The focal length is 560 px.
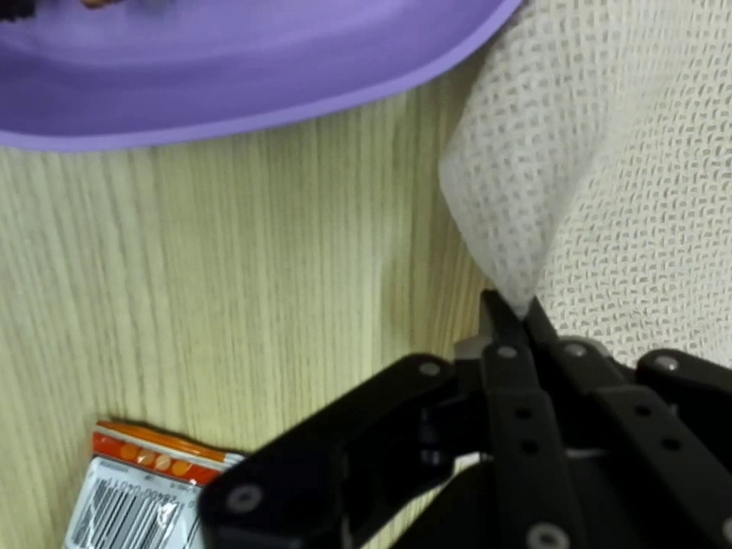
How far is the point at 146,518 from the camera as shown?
211mm

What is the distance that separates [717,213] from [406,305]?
119 mm

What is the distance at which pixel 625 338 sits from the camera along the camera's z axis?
0.208 meters

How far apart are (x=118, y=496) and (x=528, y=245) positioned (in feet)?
0.554

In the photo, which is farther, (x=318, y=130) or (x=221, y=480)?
(x=318, y=130)

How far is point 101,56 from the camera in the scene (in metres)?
0.155

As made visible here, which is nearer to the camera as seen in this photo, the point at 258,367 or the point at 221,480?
the point at 221,480

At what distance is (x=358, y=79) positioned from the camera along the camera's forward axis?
0.473 feet

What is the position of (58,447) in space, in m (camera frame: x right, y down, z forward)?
(-0.114, 0.065, 0.218)

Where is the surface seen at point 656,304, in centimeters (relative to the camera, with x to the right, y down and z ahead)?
(11.1, 1.2, 20.6)

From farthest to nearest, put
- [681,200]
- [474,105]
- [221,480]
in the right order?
[681,200], [474,105], [221,480]

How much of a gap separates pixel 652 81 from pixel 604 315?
0.278 ft

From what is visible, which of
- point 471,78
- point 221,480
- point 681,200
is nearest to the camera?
point 221,480

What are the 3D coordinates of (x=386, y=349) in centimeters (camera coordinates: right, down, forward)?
(0.8, 2.9, 21.4)

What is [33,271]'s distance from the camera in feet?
0.605

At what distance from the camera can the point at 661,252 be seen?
199 millimetres

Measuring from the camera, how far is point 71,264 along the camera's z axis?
18.4 centimetres

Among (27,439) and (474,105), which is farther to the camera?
(27,439)

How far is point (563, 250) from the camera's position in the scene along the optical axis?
19.5cm

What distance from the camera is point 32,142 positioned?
13.6 centimetres

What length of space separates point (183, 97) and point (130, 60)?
0.021 metres

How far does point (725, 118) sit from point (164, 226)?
0.620 feet

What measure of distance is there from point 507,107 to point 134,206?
11.6 centimetres
